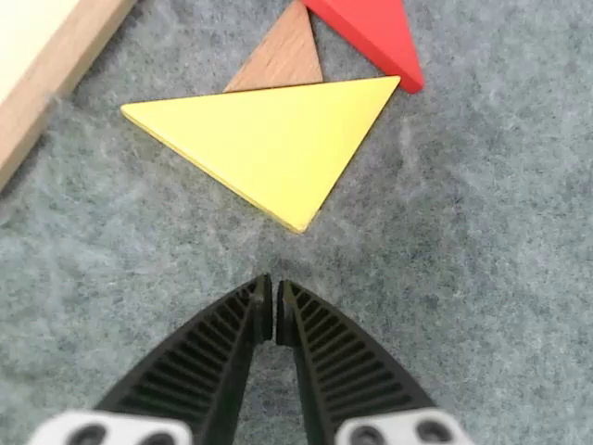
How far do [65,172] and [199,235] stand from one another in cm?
4.4

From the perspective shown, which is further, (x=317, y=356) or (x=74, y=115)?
(x=74, y=115)

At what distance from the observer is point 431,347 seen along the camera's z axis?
149mm

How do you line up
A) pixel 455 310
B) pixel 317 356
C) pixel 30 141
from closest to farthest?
pixel 317 356
pixel 30 141
pixel 455 310

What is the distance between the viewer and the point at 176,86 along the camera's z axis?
0.14 metres

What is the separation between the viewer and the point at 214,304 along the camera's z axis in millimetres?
111

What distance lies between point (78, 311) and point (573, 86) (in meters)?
0.21

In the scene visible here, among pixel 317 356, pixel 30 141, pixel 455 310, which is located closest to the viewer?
pixel 317 356

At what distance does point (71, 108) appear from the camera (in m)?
0.13

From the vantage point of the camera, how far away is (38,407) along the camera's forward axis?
120mm

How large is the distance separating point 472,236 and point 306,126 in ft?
0.25

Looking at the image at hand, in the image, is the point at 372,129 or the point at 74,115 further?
the point at 372,129

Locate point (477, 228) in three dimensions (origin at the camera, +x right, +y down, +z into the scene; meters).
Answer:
(0.065, 0.002, 0.159)

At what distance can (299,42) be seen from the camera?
0.15 meters

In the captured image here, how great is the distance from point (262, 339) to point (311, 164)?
0.193 ft

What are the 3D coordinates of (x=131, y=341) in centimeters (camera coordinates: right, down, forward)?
(-5.3, 3.6, 12.7)

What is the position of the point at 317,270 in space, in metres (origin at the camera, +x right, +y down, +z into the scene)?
(0.004, 0.016, 0.143)

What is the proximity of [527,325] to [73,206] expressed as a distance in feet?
0.54

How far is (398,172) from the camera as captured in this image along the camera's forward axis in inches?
6.08

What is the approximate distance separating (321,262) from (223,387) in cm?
6.5

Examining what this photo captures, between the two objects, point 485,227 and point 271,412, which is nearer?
point 271,412

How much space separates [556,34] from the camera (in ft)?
0.58

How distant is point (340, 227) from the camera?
147mm
